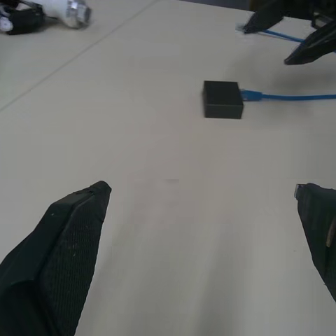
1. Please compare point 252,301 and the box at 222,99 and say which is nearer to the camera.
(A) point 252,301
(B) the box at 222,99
(A)
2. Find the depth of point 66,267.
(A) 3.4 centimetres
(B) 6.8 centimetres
(B)
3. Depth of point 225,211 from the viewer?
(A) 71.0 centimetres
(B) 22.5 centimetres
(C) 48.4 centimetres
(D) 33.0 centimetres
(B)
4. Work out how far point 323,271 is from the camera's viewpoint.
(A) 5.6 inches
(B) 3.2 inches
(B)
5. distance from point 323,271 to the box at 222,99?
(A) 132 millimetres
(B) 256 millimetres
(B)
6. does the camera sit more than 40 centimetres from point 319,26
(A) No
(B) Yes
(A)
